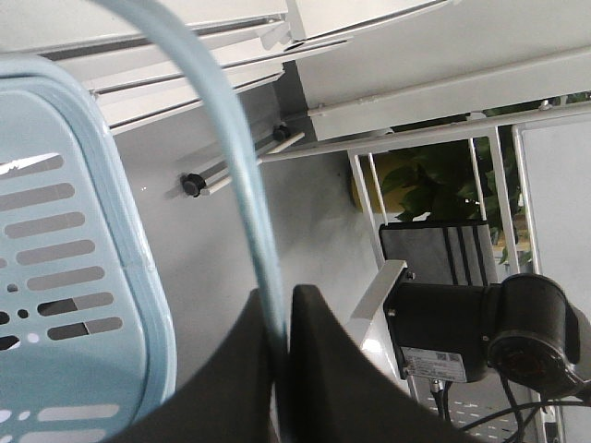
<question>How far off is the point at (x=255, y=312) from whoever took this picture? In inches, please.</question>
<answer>about 3.9 in</answer>
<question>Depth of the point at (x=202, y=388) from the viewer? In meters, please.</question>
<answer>about 0.071 m</answer>
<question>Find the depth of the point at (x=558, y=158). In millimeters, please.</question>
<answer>about 1029 mm</answer>
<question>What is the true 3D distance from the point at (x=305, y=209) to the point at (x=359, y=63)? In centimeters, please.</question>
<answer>about 62.2 cm</answer>
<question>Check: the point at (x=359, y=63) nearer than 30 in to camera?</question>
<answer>no</answer>
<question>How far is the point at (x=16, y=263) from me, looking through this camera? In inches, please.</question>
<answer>about 11.2 in</answer>
